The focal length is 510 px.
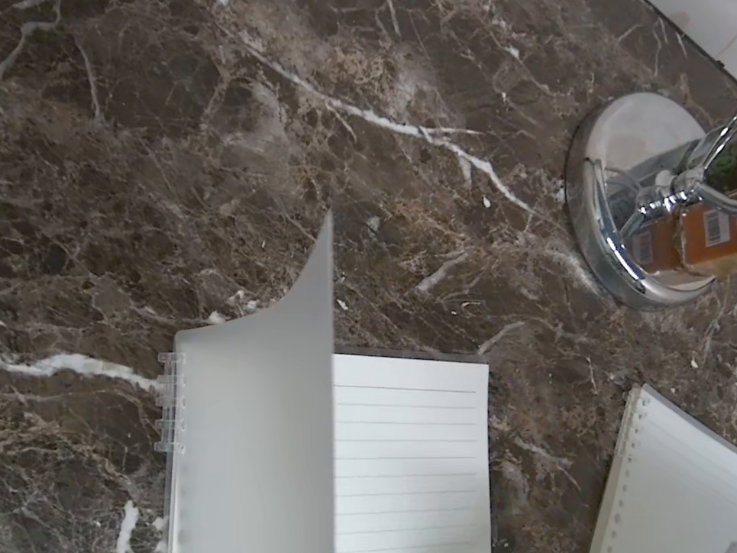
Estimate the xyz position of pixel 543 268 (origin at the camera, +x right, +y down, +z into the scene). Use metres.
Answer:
(0.113, -0.002, 0.352)

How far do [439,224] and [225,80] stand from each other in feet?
0.467

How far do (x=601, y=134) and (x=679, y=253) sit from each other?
95 millimetres

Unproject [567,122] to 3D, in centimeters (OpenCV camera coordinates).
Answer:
(13.7, -9.7, 38.9)

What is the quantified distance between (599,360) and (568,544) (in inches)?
4.53

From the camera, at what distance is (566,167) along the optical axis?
37.7 cm

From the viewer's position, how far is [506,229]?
1.128ft

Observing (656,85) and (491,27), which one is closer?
(491,27)

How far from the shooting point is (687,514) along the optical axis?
0.358 metres

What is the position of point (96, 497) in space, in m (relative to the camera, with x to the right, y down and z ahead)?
(-0.121, 0.092, 0.208)

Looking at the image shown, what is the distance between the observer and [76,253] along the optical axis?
22.7 cm

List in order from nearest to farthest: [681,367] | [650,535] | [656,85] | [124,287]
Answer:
[124,287]
[650,535]
[681,367]
[656,85]

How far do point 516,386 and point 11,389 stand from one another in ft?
0.896

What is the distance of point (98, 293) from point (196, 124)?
95 millimetres

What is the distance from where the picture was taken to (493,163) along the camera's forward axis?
0.351 m

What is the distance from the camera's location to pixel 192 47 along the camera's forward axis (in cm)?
27.3

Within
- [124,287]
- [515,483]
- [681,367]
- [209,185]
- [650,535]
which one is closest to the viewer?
[124,287]

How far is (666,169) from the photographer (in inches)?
15.22

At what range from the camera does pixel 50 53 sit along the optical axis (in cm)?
24.2

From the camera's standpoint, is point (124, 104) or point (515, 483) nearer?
point (124, 104)

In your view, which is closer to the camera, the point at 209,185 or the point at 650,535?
the point at 209,185

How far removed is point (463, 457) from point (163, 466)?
16.7 cm

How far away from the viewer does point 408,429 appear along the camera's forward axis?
0.917ft
